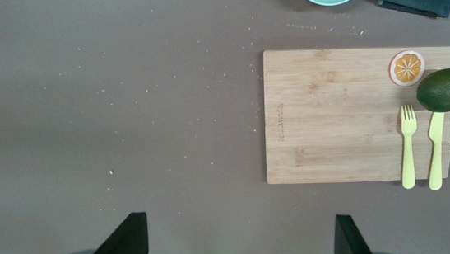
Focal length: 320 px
Prompt: From this view, does the slice appear wider than 3.2 centimeters? True or false?
Response: true

Prompt: I'm trying to figure out the layout here. Is the cutting board seen at 333,101 on the left or the right of the slice in the photo?
Response: left

